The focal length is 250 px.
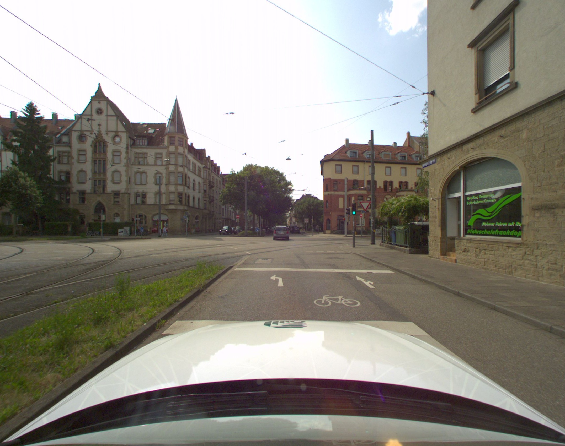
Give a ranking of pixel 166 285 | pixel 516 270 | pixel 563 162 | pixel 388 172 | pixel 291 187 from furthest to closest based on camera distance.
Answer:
1. pixel 291 187
2. pixel 388 172
3. pixel 516 270
4. pixel 563 162
5. pixel 166 285

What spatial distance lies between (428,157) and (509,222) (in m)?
4.73

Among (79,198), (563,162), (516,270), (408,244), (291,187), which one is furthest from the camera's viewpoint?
(291,187)

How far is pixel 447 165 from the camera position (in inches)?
408

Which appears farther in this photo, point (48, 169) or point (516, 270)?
point (48, 169)

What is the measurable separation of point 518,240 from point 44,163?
54553 mm

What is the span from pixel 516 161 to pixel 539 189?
42.5 inches

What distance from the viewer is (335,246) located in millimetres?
19376

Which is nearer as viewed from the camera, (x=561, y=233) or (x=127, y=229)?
(x=561, y=233)

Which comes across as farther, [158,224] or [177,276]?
[158,224]

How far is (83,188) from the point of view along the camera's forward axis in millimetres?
43611

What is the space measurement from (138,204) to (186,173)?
32.5 feet

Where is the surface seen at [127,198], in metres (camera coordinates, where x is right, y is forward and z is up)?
(-27.31, 44.54, 4.29)

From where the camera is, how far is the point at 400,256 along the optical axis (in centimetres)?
1237

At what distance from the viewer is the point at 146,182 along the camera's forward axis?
4545 centimetres

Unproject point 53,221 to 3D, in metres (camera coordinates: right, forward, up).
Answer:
(-36.67, 40.46, 0.29)

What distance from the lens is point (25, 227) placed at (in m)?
43.6

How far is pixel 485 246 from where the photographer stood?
8.36 meters

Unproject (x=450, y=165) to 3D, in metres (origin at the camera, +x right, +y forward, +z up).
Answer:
(6.64, 10.14, 2.24)

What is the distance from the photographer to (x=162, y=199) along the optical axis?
45.5m

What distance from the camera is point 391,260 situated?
35.8 ft

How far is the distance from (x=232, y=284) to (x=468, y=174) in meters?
9.40

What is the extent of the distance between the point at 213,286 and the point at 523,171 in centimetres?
892
